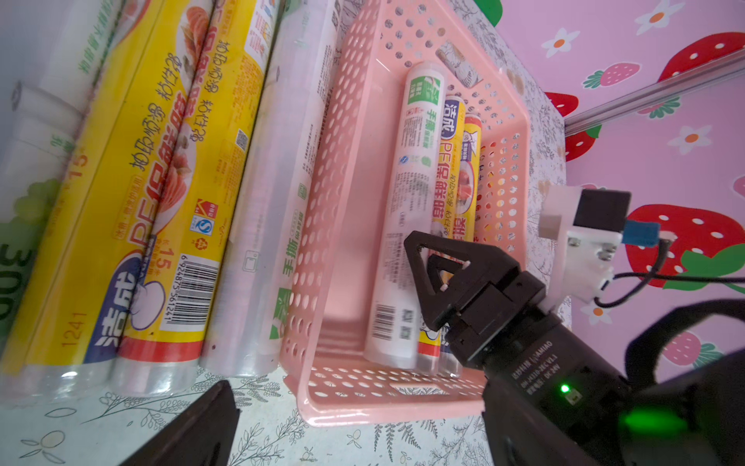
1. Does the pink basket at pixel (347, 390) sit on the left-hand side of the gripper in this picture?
yes
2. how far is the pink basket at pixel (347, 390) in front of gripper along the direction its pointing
about 50 mm
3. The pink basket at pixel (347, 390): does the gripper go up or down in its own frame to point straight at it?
down
